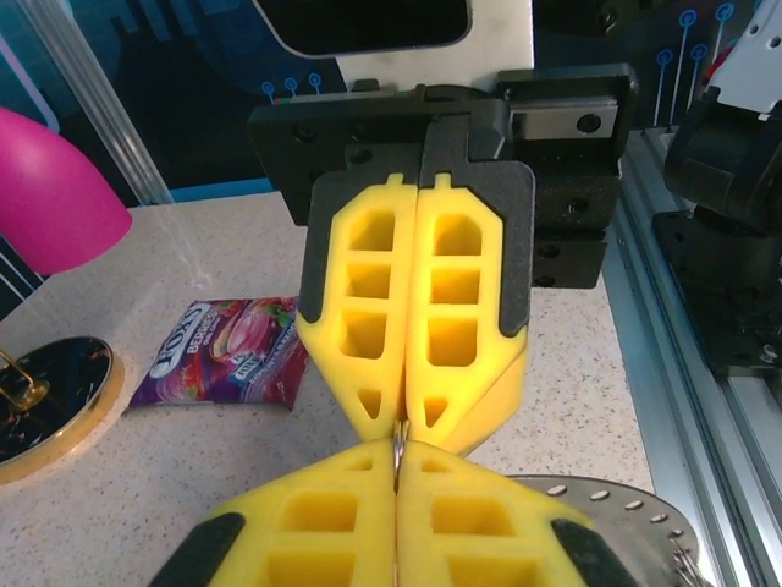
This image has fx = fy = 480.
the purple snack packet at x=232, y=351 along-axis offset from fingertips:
27 cm
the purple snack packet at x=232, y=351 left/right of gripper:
Left
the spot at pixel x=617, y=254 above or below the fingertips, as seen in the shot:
Above
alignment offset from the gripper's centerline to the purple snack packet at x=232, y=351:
14 cm to the left, 16 cm down
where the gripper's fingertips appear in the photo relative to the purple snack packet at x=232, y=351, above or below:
Below
